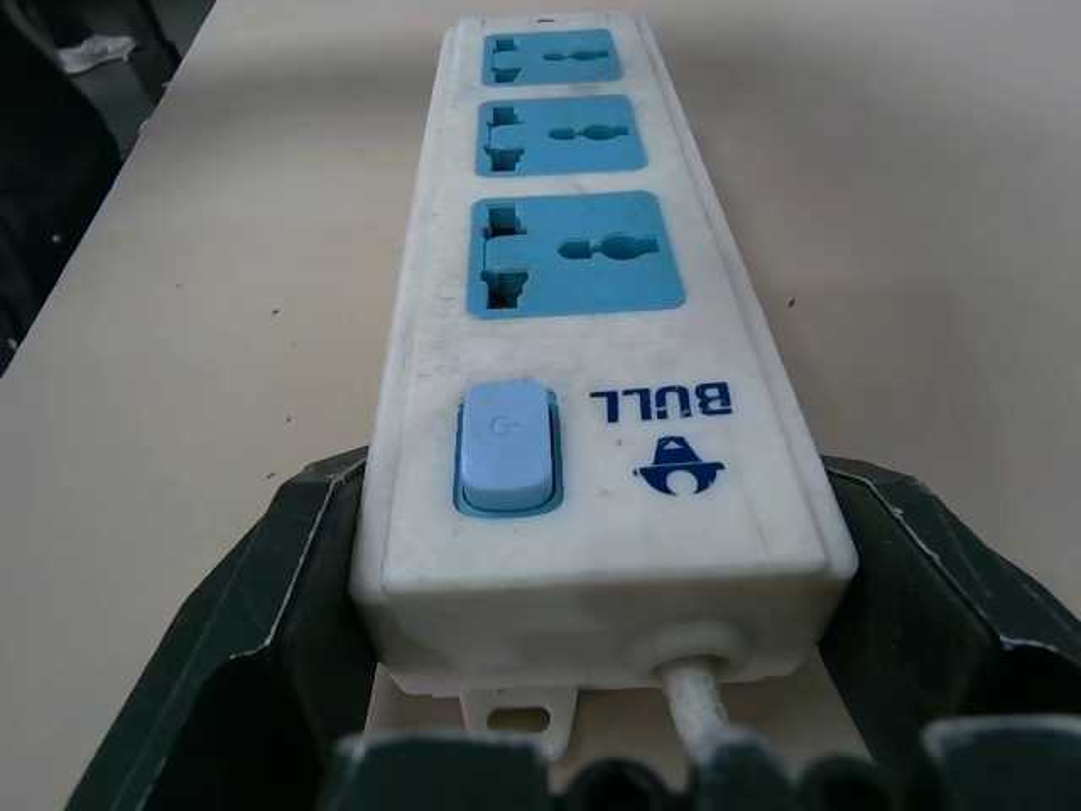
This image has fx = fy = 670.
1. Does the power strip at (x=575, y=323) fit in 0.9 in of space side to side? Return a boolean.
False
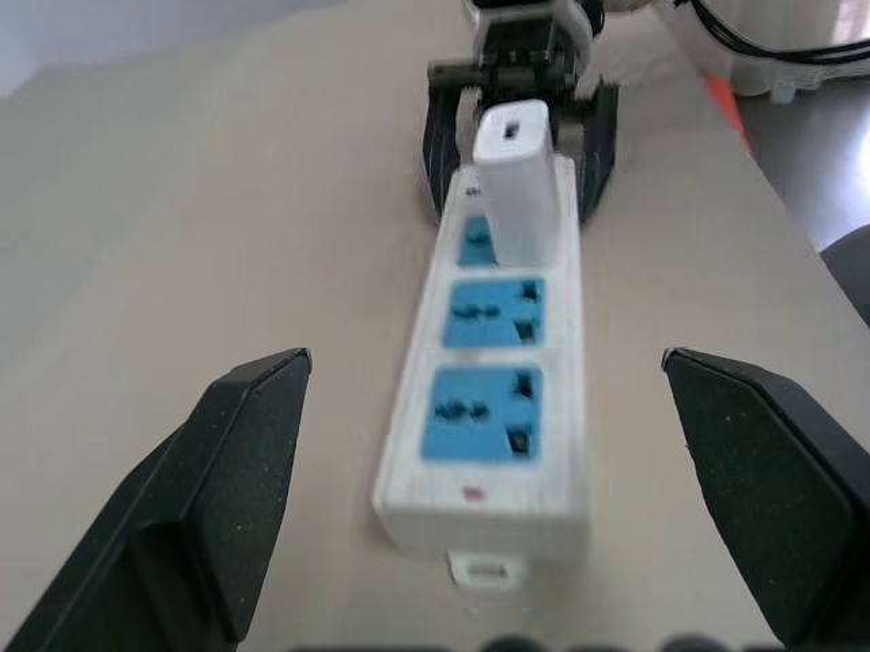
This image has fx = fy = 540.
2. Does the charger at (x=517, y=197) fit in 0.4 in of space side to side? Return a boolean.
False
